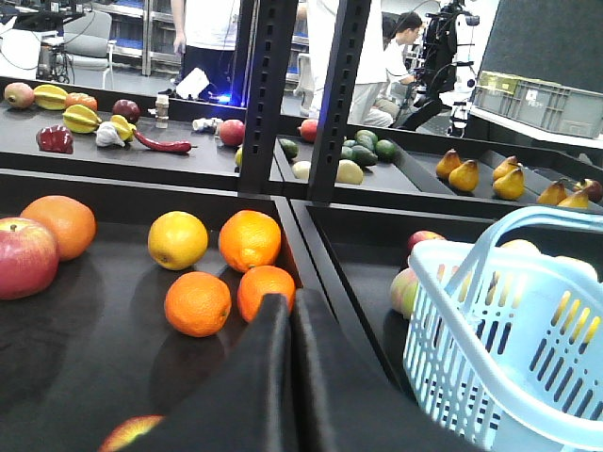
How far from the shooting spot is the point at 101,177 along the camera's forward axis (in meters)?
0.868

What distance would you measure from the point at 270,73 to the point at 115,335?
47.1 centimetres

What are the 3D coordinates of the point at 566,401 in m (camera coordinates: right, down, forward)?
(0.290, 0.208, 0.495)

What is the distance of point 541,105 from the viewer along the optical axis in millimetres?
2407

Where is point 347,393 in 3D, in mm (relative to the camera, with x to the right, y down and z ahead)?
(9, 31, 76)

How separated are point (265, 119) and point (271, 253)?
9.92 inches

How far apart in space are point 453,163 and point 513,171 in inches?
6.25

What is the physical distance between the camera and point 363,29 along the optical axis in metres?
0.760

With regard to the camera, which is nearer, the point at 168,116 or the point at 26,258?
the point at 26,258

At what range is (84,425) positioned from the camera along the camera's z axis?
411 mm

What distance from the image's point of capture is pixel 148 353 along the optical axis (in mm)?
510

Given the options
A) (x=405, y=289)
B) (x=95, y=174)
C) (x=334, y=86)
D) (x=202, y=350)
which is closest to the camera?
(x=202, y=350)

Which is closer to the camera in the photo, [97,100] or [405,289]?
[405,289]

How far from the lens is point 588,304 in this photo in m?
0.491

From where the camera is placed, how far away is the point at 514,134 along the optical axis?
2447 millimetres

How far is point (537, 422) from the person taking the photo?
29.5cm

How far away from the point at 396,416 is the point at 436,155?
1734 mm

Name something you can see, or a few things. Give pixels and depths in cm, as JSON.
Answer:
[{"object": "basket", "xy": [490, 378], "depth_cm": 32.6}, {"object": "apple", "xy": [27, 257], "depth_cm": 53.0}]
